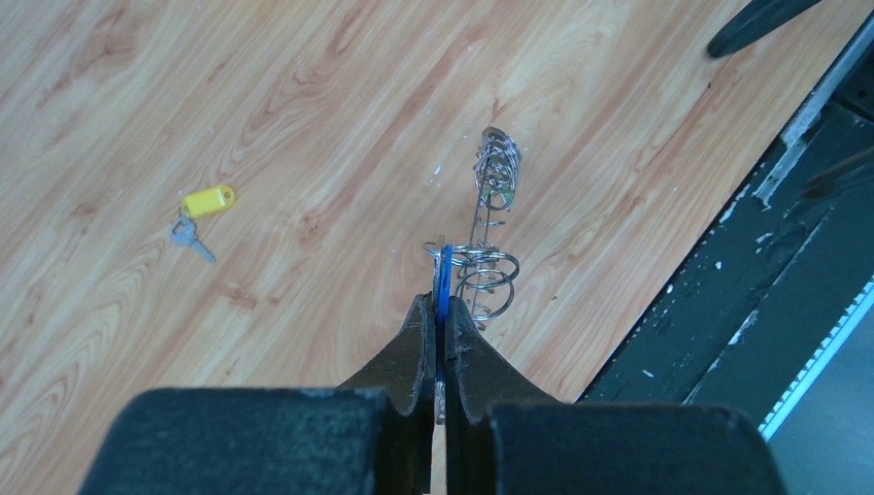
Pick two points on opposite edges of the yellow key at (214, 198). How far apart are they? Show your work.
Real span ≈ 4.9 cm
Opposite edges: (181, 209), (234, 193)
Span in pixels = sqrt((234 - 181)^2 + (209 - 193)^2) = 55 px
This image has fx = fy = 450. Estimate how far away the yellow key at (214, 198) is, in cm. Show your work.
Distance from the camera = focal length * real span / span in pixels = 450 * 4.9 / 55 = 40.1 cm
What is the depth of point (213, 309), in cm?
40.2
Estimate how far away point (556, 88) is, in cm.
39.0
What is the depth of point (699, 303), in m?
0.362
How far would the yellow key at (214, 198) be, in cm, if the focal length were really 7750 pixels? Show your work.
Distance from the camera = focal length * real span / span in pixels = 7750 * 4.9 / 55 = 690.5 cm
